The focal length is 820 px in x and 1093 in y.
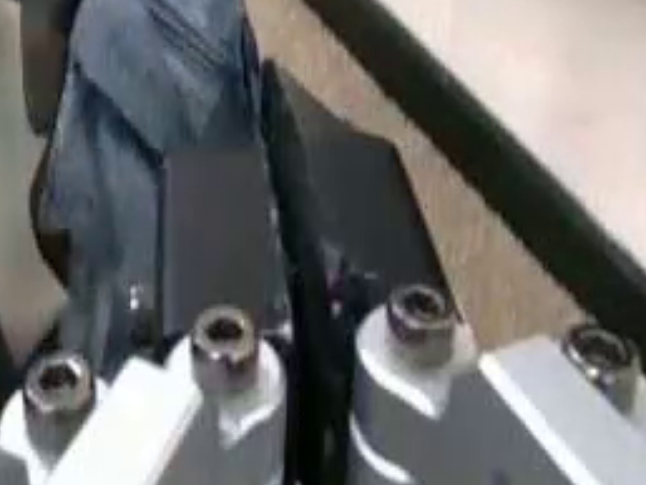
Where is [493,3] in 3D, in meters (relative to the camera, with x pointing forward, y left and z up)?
(0.560, -0.111, 0.120)

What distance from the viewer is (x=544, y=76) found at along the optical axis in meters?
0.552

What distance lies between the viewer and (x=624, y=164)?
1.751 feet

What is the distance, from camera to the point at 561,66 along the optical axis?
1.768 ft

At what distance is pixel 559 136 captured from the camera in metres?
0.566

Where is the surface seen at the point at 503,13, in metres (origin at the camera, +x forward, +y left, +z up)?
(0.556, -0.116, 0.114)

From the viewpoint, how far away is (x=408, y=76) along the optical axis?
641mm

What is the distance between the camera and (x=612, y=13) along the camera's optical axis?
49.5 centimetres

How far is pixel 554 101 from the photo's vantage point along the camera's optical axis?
21.90 inches

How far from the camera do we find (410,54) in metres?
0.633

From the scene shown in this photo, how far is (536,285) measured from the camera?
59.6cm
